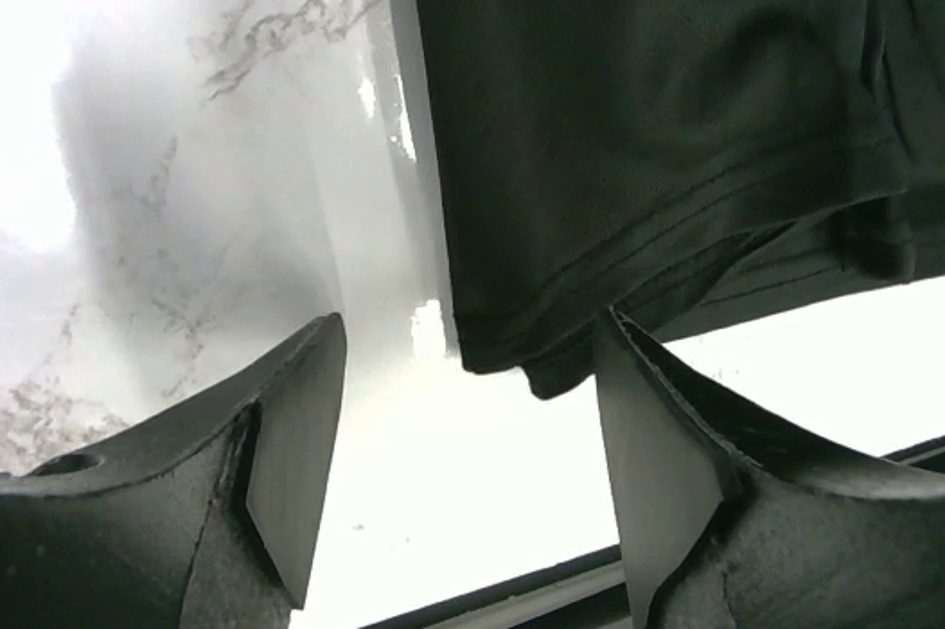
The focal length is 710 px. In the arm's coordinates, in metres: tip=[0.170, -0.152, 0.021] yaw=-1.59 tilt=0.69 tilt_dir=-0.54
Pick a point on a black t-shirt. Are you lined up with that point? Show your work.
Black t-shirt: pixel (733, 44)
Going straight down, the gripper lands at: (445, 312)
Gap right in the image ≈ 0.071 m
Gap up in the image ≈ 0.058 m
Image right, in the arm's axes = (cos(yaw), sin(yaw)) = (cos(-1.59), sin(-1.59)) = (-0.019, -1.000)
Image up, in the arm's axes = (-sin(yaw), cos(yaw)) = (1.000, -0.019)
Move = gap right × image right + gap up × image up = 0.071 × (-0.019, -1.000) + 0.058 × (1.000, -0.019) = (0.057, -0.072) m
New position = tip + move = (0.170, -0.152) + (0.057, -0.072) = (0.227, -0.224) m
Distance to move = √(0.057² + (-0.072)²) = 0.092 m
Lined up (within 0.02 m)? 0.092 ≥ 0.02, so no
